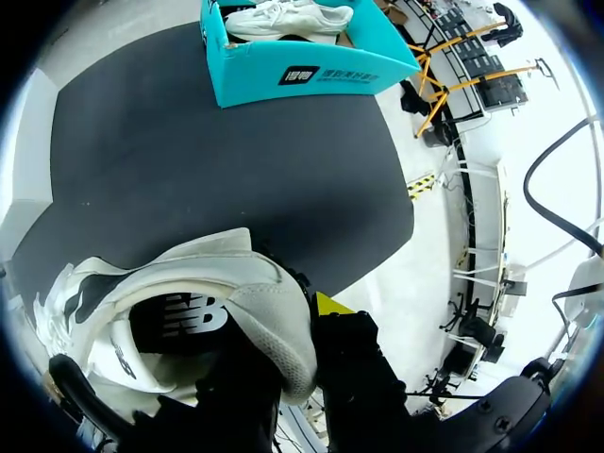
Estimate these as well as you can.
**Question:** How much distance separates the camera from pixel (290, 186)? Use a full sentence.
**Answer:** The camera is separated from pixel (290, 186) by 34.5 centimeters.

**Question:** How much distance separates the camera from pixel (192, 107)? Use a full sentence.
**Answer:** The camera is separated from pixel (192, 107) by 26.4 centimeters.

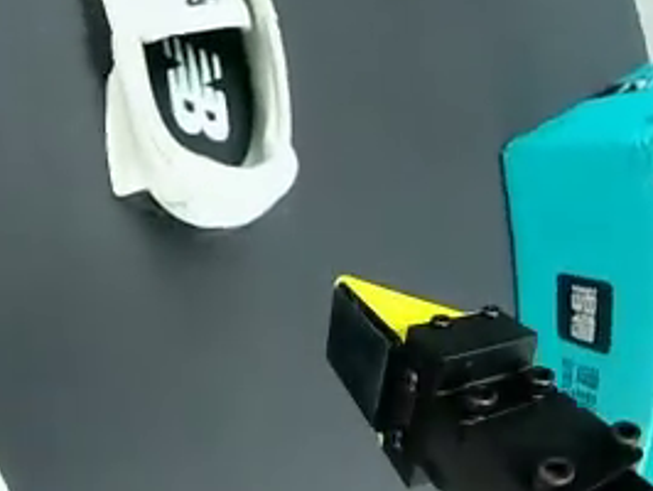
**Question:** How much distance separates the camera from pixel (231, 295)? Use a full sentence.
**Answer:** The camera is separated from pixel (231, 295) by 32.1 centimeters.

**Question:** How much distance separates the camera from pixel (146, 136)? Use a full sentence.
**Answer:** The camera is separated from pixel (146, 136) by 20.8 centimeters.

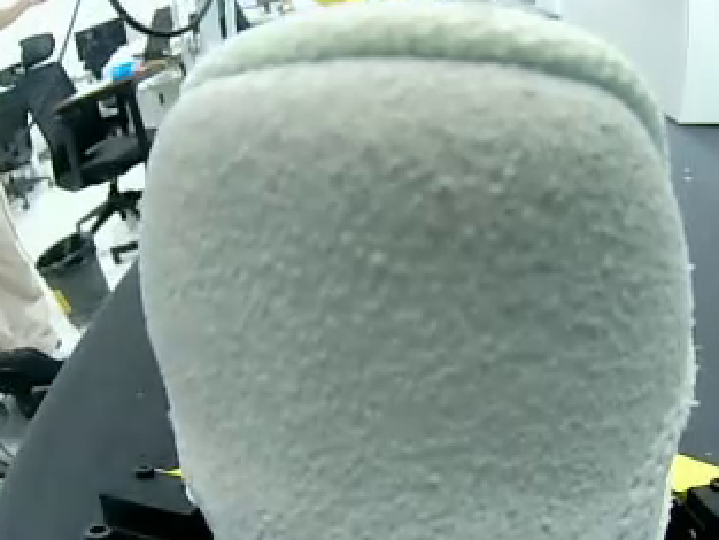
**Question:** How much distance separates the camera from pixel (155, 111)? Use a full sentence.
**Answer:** The camera is separated from pixel (155, 111) by 237.2 centimeters.

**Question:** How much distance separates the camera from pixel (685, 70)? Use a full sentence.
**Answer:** The camera is separated from pixel (685, 70) by 31.1 centimeters.

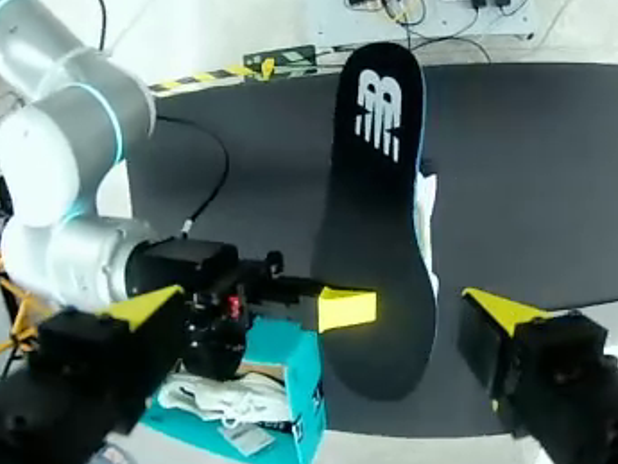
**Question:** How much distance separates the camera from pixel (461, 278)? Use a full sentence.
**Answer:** The camera is separated from pixel (461, 278) by 57.4 centimeters.

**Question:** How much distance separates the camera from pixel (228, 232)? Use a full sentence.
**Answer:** The camera is separated from pixel (228, 232) by 67.8 centimeters.

